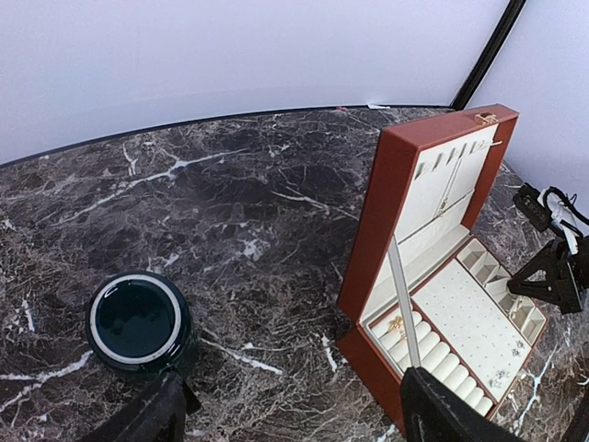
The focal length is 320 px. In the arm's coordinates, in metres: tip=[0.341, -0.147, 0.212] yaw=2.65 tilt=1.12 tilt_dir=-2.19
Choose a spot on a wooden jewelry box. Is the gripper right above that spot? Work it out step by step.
Wooden jewelry box: pixel (428, 301)
Where the gripper would land: (240, 420)
Error right in the picture ≈ 0.176 m
Error up in the picture ≈ 0.104 m
Picture right, in the arm's axes = (cos(yaw), sin(yaw)) = (cos(2.65), sin(2.65)) = (-0.882, 0.472)
Picture up, in the arm's axes = (-sin(yaw), cos(yaw)) = (-0.472, -0.882)
Move = error right × picture right + error up × picture up = 0.176 × (-0.882, 0.472) + 0.104 × (-0.472, -0.882) = (-0.204, -0.009) m
New position = tip + move = (0.341, -0.147) + (-0.204, -0.009) = (0.137, -0.156) m
Distance to move = √((-0.204)² + (-0.009)²) = 0.204 m
Lined up (within 0.02 m)? 0.204 ≥ 0.02, so no
